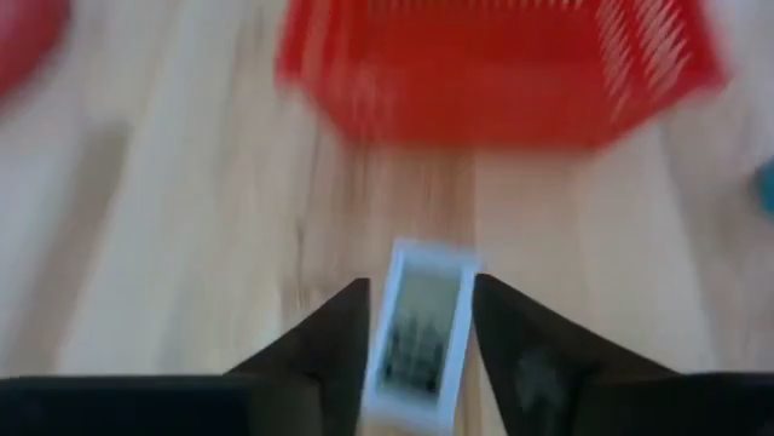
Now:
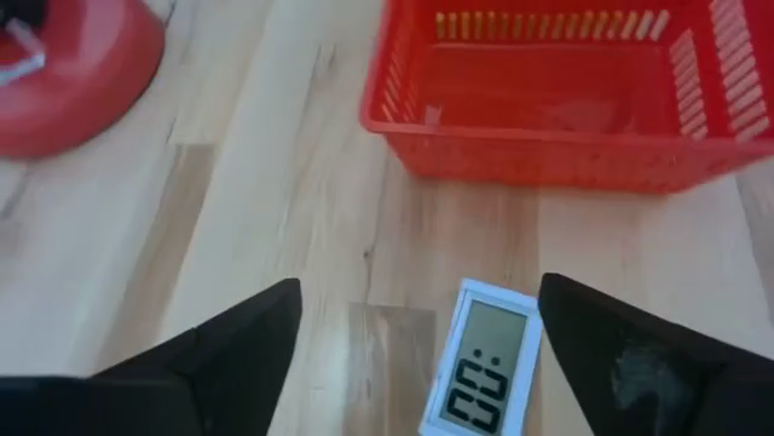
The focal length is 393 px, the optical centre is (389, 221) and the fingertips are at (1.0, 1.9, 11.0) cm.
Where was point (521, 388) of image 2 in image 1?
[457, 349]
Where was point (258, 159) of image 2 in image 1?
[180, 133]
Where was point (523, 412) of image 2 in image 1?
[460, 373]
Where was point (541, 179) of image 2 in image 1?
[473, 139]
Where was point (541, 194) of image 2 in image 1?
[477, 155]
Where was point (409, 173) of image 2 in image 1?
[341, 138]
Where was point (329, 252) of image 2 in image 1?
[258, 226]
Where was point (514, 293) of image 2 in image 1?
[447, 256]
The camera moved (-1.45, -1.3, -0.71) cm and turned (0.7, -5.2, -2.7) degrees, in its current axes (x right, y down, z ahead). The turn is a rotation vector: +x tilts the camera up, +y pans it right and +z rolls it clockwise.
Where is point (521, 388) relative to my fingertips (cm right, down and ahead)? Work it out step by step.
Match in image 1: (457, 349)
Lens distortion: small
Without the rotation = (457, 349) rotated by (-0.7, 5.2, 2.7) degrees = (488, 361)
Parallax in x = 488 − 521 = -33 px
Pixels from centre = 488 − 389 = 99 px
Depth = (focal length × move right − pixels from centre × move ahead) ÷ parallax = (393 × (-1.45) − 99 × (-0.71)) ÷ (-33) = (-569.85 − (-70.29)) ÷ (-33) = -499.56 ÷ (-33) = 15.1 cm
Right of the camera = (x − centre x) × depth ÷ focal length = (521 − 389) × 15.1 ÷ 393 = 5.1 cm
Down from the camera = (y − centre y) × depth ÷ focal length = (388 − 221) × 15.1 ÷ 393 = 6.4 cm
From the fingertips = (right, down, depth) − fingertips = (5.1, 6.4, 15.1) − (1.0, 1.9, 11.0) = (4.1, 4.5, 4.1) cm
Between the fingers? no
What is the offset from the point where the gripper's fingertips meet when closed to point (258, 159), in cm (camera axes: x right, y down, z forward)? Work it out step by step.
Match in image 1: (180, 133)
Lens distortion: small
Without the rotation = (180, 133) rotated by (-0.7, 5.2, 2.7) degrees = (228, 133)
Parallax in x = 228 − 258 = -30 px
Pixels from centre = 228 − 389 = -161 px
Depth = (focal length × move right − pixels from centre × move ahead) ÷ parallax = (393 × (-1.45) − (-161) × (-0.71)) ÷ (-30) = (-569.85 − 114.31) ÷ (-30) = -684.16 ÷ (-30) = 22.8 cm
Right of the camera = (x − centre x) × depth ÷ focal length = (258 − 389) × 22.8 ÷ 393 = -7.6 cm
Down from the camera = (y − centre y) × depth ÷ focal length = (159 − 221) × 22.8 ÷ 393 = -3.6 cm
From the fingertips = (right, down, depth) − fingertips = (-7.6, -3.6, 22.8) − (1.0, 1.9, 11.0) = (-8.6, -5.5, 11.8) cm
Between the fingers? no
